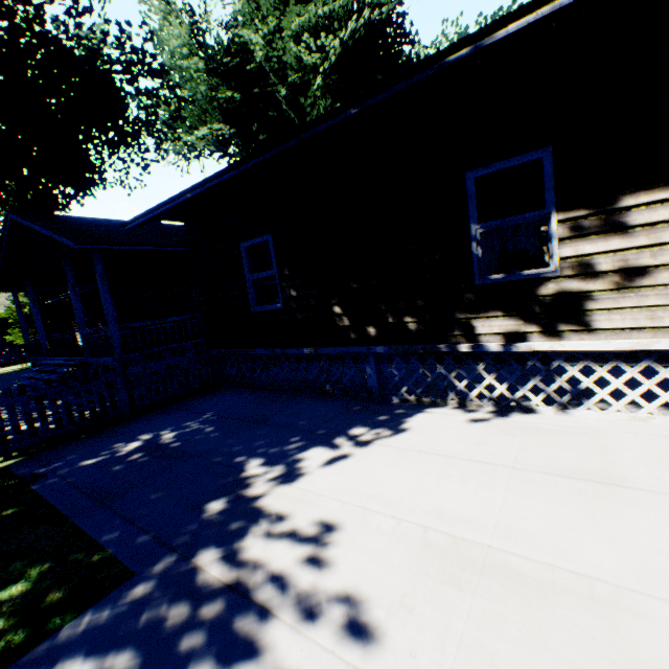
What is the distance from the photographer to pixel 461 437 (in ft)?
14.7

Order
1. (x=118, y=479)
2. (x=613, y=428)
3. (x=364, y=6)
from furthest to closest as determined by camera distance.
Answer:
(x=364, y=6)
(x=118, y=479)
(x=613, y=428)

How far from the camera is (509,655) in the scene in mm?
1881

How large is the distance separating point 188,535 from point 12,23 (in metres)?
23.5

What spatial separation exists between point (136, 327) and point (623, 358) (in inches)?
876

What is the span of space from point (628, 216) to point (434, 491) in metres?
3.84

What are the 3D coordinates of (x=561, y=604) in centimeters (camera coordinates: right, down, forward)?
(144, 171, 212)

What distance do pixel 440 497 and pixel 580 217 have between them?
3730 millimetres

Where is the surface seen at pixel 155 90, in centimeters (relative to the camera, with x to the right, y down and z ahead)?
(-914, -1244, 1705)

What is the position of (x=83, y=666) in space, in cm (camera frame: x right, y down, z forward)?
(-163, 215, 216)

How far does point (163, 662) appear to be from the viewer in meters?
2.12

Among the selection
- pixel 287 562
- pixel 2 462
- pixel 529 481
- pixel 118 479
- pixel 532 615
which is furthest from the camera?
pixel 2 462

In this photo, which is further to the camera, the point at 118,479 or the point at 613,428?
the point at 118,479

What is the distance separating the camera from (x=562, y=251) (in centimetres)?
429

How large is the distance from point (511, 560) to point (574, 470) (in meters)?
1.51

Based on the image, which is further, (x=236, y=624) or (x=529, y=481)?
(x=529, y=481)

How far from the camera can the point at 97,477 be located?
4840mm

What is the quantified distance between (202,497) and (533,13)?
19.7 feet

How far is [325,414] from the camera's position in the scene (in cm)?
604

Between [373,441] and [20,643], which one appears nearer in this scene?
[20,643]

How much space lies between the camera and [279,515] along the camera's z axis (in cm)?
339

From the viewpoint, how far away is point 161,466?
16.0 ft

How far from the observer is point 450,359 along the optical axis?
18.0ft
